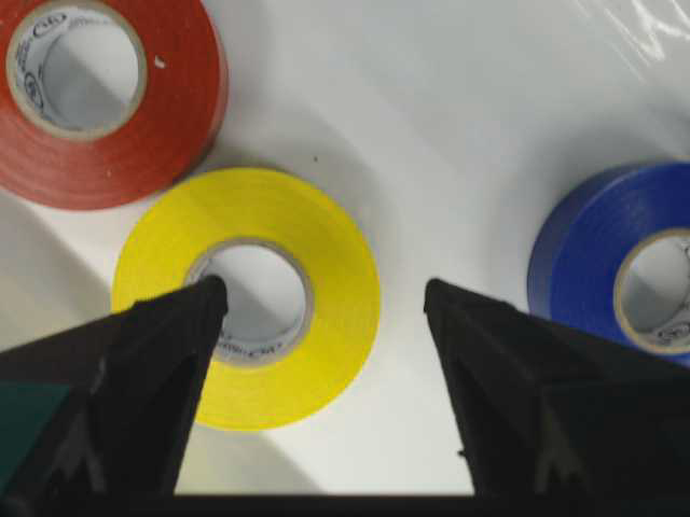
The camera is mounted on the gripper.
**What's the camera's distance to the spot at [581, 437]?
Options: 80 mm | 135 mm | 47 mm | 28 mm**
80 mm

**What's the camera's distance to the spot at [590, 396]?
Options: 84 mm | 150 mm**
84 mm

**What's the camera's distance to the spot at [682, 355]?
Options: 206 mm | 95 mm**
206 mm

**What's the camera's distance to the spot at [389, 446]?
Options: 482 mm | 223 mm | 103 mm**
223 mm

